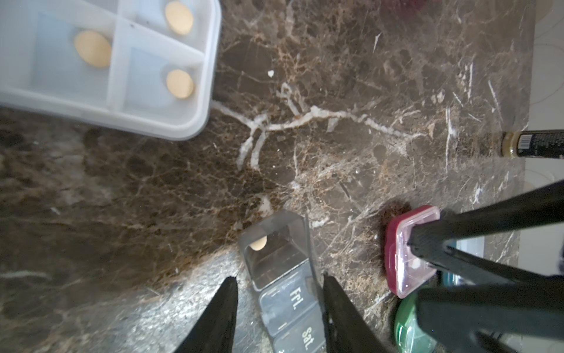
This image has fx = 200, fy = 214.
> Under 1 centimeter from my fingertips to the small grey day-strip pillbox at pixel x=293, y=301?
no
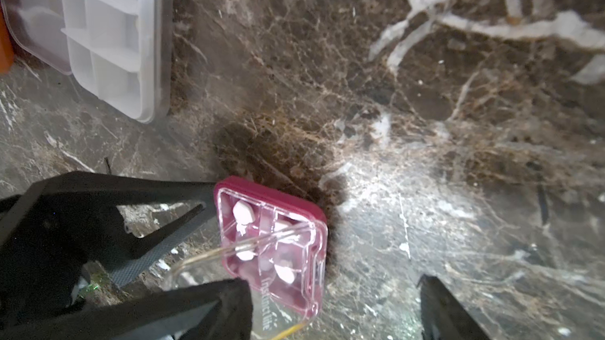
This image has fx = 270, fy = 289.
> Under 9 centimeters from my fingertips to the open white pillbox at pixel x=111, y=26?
no
